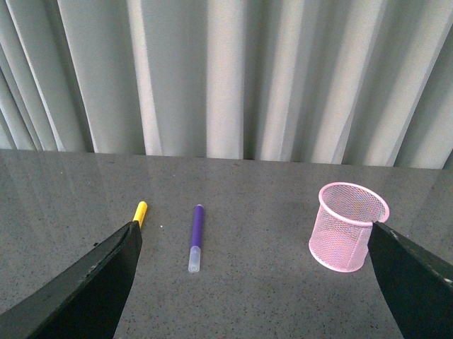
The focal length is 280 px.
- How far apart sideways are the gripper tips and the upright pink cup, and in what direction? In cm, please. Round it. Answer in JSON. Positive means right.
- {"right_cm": 14}
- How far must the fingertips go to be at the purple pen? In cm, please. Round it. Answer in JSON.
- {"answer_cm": 34}
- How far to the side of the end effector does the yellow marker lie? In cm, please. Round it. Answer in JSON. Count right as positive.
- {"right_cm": -15}
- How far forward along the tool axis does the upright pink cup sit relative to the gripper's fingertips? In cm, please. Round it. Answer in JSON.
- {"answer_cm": 19}
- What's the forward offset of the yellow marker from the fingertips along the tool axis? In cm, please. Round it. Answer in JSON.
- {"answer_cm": 30}
